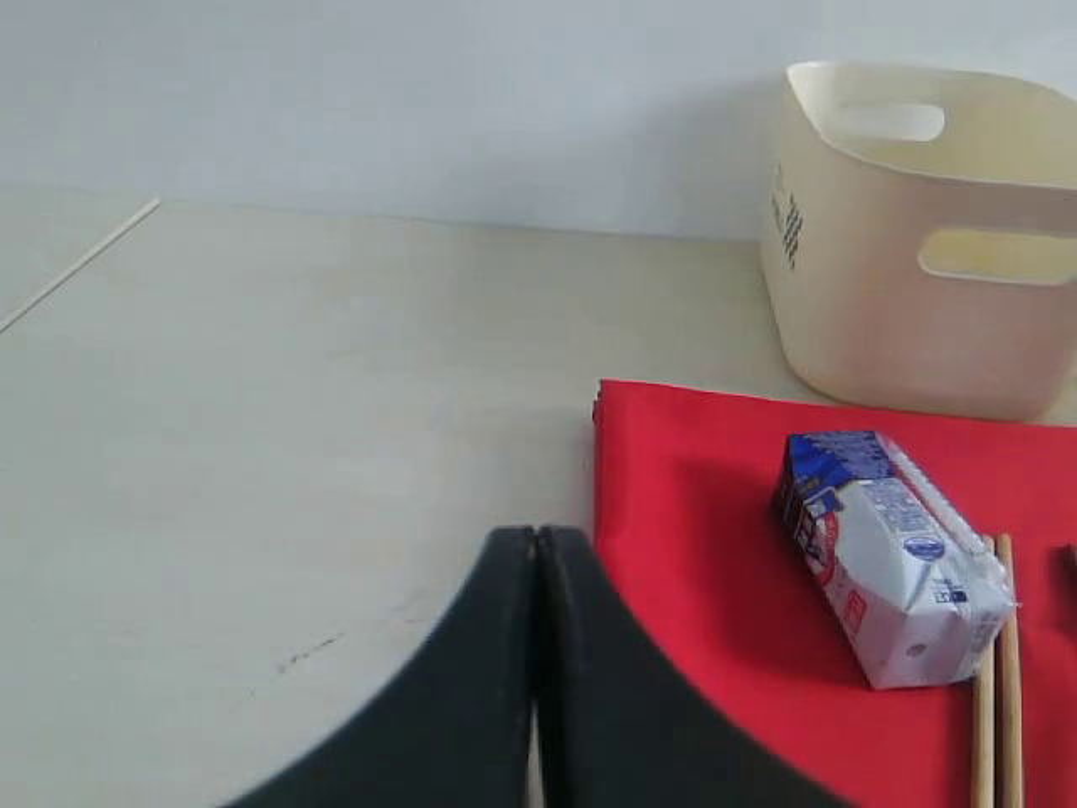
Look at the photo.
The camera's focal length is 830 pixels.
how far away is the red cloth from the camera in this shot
36.8cm
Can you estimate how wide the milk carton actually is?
6.1cm
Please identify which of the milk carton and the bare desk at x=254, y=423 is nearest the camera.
the milk carton
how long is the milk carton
11.0cm
